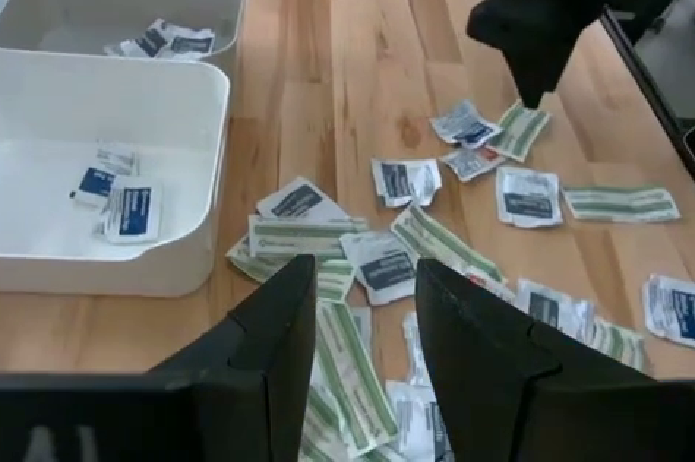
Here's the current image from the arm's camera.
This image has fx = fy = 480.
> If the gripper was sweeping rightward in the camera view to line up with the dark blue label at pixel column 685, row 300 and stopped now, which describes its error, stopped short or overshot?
stopped short
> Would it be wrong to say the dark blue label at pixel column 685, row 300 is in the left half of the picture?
yes
